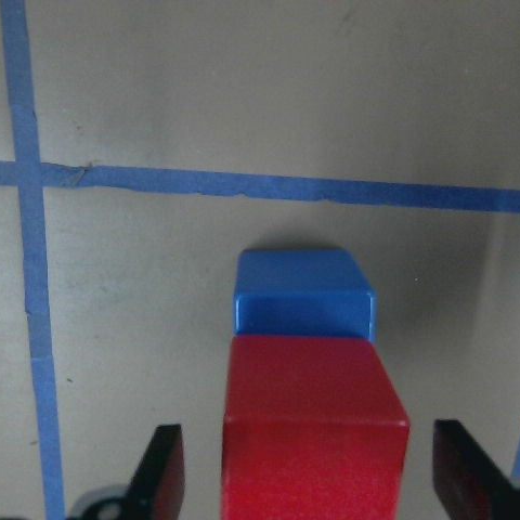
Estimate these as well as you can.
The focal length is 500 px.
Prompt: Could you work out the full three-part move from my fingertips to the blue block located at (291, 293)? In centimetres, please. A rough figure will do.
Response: Estimate: 0 centimeters left, 4 centimeters up and 2 centimeters forward.

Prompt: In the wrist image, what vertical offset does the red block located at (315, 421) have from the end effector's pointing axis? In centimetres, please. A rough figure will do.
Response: Roughly 2 centimeters up.

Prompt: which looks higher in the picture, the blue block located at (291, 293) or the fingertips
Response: In the picture, the blue block located at (291, 293) appears higher than the fingertips.

